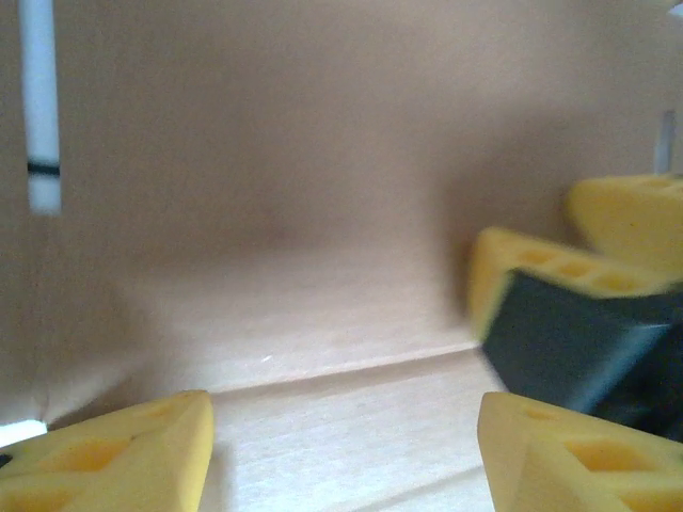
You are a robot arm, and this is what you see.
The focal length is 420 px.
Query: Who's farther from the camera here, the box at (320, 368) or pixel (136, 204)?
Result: That would be the box at (320, 368).
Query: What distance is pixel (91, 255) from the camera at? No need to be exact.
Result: Maybe 10 cm.
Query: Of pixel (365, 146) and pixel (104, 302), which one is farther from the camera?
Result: I'd go with pixel (365, 146).
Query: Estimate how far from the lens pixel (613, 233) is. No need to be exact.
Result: Around 17 cm.
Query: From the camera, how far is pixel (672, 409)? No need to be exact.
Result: About 10 cm.
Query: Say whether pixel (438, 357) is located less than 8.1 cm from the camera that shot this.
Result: no
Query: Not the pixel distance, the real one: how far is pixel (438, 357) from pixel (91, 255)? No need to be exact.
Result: roughly 12 cm
